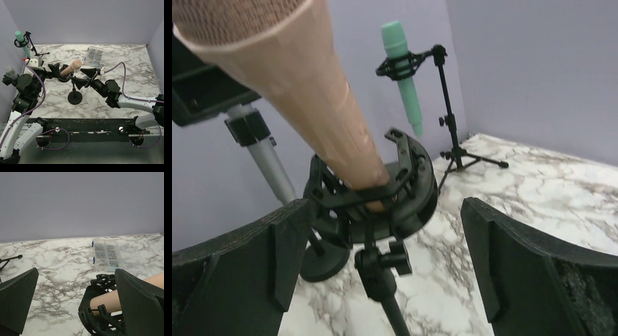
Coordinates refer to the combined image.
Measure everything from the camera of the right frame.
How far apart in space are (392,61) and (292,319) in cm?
49.7

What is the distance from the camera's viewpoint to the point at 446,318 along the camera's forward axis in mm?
397

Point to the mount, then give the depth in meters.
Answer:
(374,196), 0.185 meters

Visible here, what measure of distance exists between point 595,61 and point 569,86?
69 mm

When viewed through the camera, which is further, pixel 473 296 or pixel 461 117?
pixel 461 117

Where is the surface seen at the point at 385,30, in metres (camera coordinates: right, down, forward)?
(-0.020, -0.251, 0.494)

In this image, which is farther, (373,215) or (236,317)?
(373,215)

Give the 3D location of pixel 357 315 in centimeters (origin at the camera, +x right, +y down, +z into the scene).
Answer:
(-6.3, 23.6, 43.9)

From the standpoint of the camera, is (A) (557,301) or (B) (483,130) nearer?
(A) (557,301)

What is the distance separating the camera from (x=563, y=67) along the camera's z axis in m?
0.563

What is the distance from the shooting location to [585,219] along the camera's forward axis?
0.476 m

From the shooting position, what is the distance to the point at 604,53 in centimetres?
49.6

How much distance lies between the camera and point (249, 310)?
0.287 feet

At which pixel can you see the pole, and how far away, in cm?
[390, 301], 20.1 cm

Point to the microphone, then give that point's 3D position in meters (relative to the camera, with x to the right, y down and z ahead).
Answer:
(294, 87), at (-0.038, -0.030, 0.100)

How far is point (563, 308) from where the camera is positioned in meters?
0.060

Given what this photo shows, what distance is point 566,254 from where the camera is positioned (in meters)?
0.071

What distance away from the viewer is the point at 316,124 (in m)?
0.123

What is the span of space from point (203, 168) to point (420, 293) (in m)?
0.472

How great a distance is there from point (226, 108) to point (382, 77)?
0.550 meters
